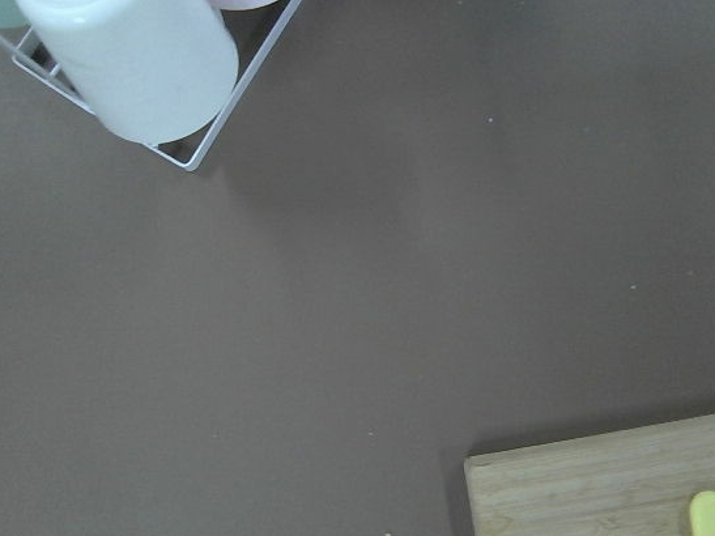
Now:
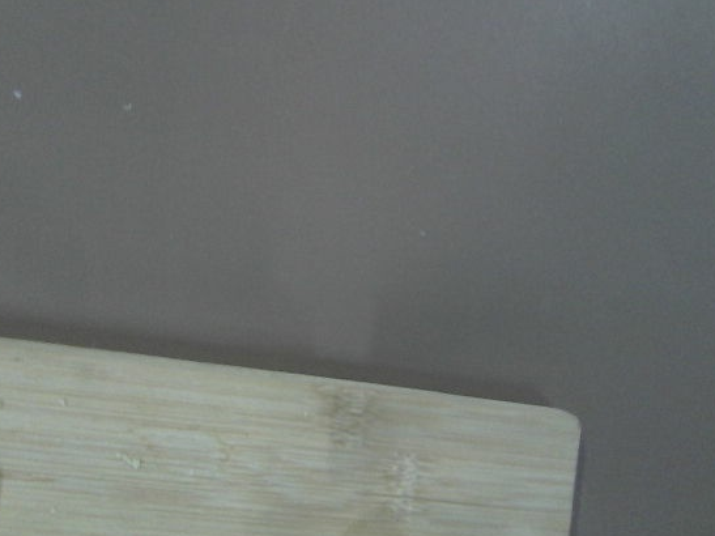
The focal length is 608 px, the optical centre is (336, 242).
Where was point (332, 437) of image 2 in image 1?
out of view
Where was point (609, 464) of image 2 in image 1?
out of view
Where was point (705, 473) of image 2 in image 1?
out of view
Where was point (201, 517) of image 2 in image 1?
out of view
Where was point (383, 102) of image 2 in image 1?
out of view
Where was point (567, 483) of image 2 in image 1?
out of view
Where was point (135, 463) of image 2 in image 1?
out of view
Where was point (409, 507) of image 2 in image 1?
out of view
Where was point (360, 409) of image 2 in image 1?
out of view
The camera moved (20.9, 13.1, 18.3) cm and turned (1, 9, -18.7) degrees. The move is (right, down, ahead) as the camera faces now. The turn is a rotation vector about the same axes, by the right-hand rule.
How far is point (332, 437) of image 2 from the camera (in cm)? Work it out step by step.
Same point in image 1: out of view, so can't triangulate
Depth ≈ 20.1 cm
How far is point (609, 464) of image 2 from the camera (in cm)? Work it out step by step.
Same point in image 1: out of view, so can't triangulate
Depth ≈ 23.6 cm
